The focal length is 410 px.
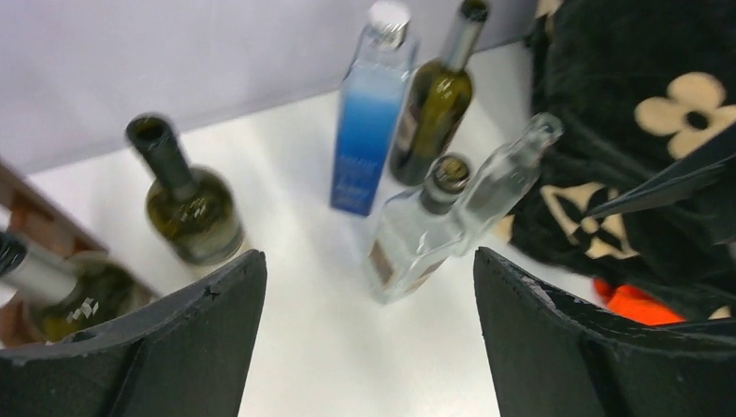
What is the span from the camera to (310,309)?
51.4cm

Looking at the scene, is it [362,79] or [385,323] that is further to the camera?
[385,323]

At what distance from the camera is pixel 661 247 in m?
0.490

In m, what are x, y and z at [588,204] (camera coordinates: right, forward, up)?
(0.291, 0.525, 0.005)

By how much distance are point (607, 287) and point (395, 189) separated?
335 mm

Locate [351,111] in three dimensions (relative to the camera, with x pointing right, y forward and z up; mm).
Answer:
(-16, 392, 94)

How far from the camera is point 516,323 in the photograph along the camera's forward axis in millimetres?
103

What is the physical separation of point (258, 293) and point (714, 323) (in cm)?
28.6

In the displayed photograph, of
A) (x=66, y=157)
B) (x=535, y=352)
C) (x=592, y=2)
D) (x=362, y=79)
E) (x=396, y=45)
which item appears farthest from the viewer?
(x=66, y=157)

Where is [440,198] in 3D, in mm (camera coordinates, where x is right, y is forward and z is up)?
(56, 314, 8)

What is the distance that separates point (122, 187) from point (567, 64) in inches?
24.86

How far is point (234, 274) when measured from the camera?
0.116m

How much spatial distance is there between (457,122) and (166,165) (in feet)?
1.089

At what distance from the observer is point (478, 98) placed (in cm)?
71.8

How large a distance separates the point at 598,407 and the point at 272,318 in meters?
0.476

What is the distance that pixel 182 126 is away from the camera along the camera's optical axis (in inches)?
23.99

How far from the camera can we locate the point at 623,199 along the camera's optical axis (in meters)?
0.293

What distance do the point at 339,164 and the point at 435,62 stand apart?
15.8 cm

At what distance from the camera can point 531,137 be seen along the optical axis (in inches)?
14.66

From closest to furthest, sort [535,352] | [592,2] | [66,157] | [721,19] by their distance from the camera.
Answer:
[535,352]
[721,19]
[592,2]
[66,157]

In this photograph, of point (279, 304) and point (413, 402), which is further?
point (279, 304)

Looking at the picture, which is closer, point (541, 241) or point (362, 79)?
point (362, 79)

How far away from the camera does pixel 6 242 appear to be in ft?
0.740
